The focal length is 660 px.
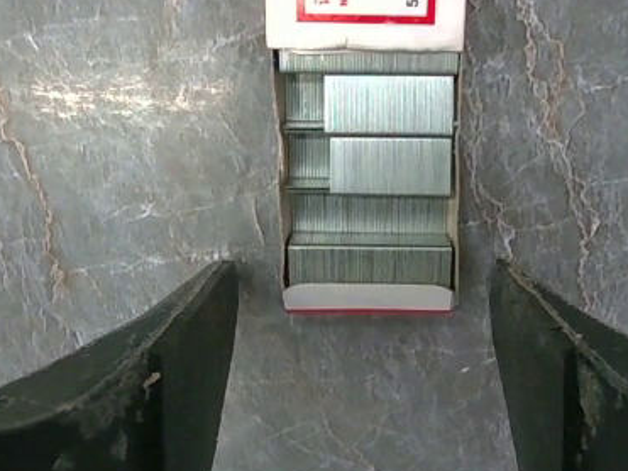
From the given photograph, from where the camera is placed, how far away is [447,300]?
0.471 feet

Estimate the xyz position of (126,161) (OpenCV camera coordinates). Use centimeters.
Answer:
(-4.2, -1.7, 15.1)

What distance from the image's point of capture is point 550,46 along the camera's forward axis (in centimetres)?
13.4

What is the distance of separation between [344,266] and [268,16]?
0.181 ft

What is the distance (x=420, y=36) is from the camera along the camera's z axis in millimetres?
126

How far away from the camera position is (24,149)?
15.3cm

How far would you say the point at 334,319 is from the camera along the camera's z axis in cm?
16.0

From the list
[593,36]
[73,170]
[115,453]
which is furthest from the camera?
[73,170]

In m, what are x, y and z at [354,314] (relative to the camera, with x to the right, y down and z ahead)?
(0.010, 0.019, 0.159)

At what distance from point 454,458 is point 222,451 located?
0.196 feet

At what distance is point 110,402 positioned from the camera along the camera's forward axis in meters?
0.082

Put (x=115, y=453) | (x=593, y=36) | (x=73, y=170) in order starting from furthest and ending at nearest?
1. (x=73, y=170)
2. (x=593, y=36)
3. (x=115, y=453)

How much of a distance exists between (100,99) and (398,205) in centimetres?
7.0

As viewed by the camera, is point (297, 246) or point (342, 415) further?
point (342, 415)

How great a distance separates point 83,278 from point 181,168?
0.122 ft

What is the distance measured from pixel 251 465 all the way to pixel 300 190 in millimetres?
76

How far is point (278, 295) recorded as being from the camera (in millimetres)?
159

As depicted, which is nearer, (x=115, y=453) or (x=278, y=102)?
(x=115, y=453)

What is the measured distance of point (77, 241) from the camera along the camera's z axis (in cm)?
15.9

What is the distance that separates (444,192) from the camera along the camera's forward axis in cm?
13.9

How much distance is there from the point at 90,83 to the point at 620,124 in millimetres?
116

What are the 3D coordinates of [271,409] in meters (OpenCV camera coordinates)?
(-0.010, 0.043, 0.171)

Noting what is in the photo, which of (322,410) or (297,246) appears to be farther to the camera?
(322,410)
